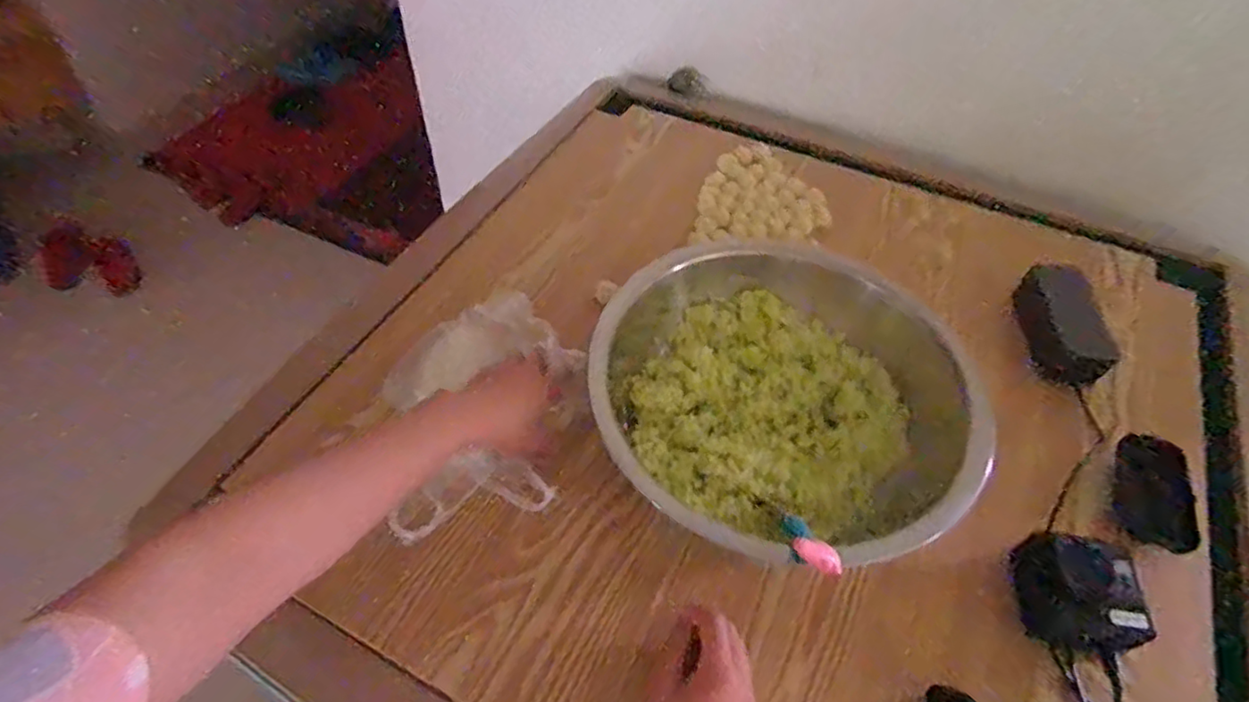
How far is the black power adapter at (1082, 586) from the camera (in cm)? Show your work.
Edges: (1013, 593), (1144, 593)
Real size ≈ 10.5 cm
Apparent size = 1144 − 1013 = 131 px
Focal length ≈ 650 px
Depth = focal length × real size / apparent size = 650 × 10.5 / 131 = 52.1 cm
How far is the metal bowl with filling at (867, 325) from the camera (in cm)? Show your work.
Edges: (589, 403), (989, 403)
Real size ≈ 37.3 cm
Apparent size = 989 − 589 = 400 px
Depth = focal length × real size / apparent size = 650 × 37.3 / 400 = 60.6 cm
